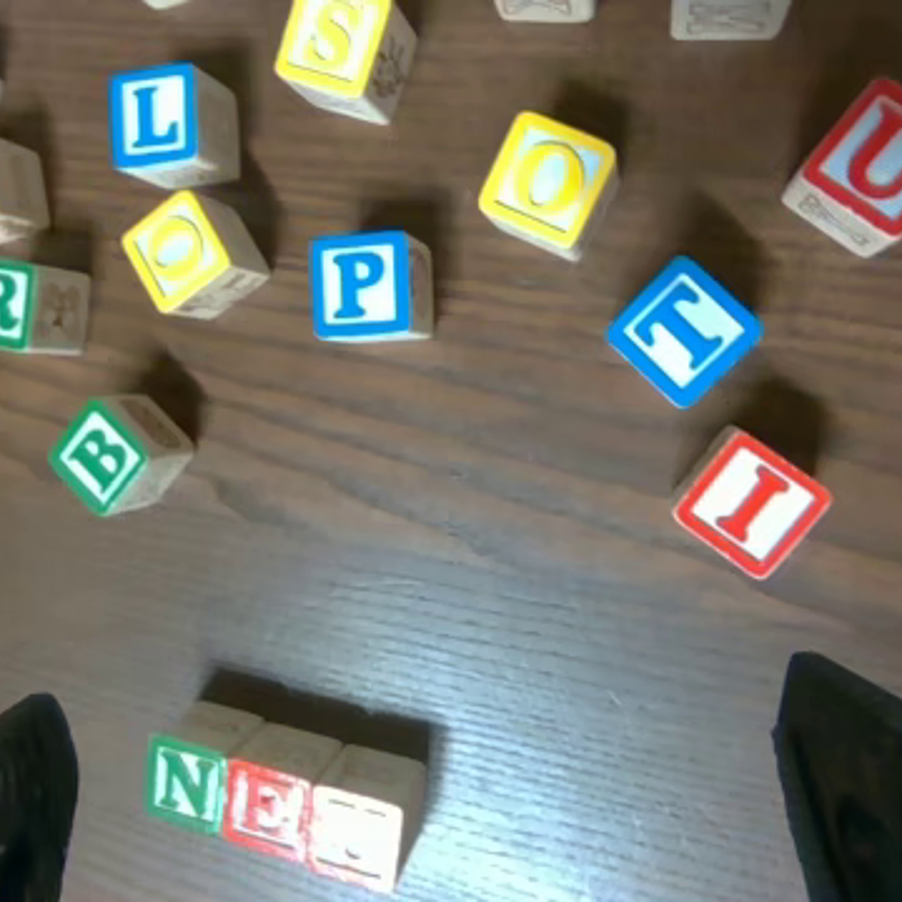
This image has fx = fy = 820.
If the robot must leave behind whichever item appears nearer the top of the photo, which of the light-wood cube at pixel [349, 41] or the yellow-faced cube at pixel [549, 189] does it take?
The yellow-faced cube.
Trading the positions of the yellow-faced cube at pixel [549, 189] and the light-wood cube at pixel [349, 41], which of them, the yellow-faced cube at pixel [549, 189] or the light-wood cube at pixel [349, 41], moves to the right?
The light-wood cube.
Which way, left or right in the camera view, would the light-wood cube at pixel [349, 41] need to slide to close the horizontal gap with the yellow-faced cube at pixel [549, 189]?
Right.
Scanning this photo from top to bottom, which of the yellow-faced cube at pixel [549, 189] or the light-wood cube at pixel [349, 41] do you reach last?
The yellow-faced cube.
